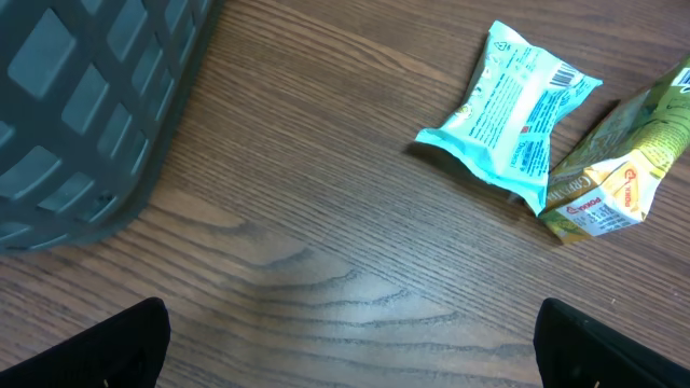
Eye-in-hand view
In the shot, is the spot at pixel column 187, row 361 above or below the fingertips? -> below
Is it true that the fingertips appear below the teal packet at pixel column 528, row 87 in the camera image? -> yes
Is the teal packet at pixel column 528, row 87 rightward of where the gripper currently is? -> yes
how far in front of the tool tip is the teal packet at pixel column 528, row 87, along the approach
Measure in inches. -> 6.6
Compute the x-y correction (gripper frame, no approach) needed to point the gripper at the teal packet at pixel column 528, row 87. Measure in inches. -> right: 4.7, up: 1.4
